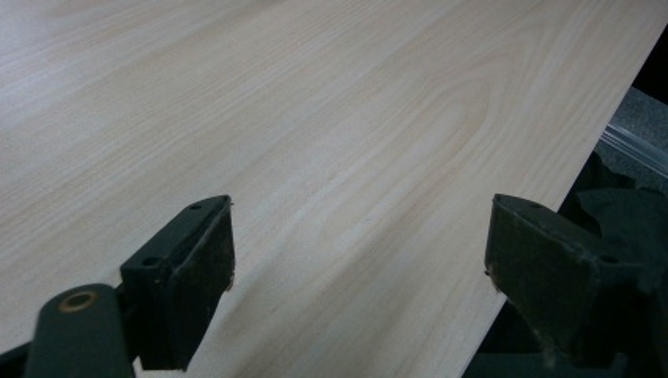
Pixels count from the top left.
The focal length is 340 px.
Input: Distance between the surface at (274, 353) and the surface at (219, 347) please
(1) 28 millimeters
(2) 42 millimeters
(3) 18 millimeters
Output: 3
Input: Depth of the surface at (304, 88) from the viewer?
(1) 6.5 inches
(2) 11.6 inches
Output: 1
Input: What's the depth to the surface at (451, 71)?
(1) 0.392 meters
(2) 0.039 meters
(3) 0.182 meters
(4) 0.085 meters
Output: 3
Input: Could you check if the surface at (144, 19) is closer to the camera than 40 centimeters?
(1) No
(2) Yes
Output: 2
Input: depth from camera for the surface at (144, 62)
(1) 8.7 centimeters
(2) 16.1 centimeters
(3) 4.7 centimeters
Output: 2
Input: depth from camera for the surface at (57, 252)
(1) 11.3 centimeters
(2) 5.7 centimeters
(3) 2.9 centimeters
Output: 1
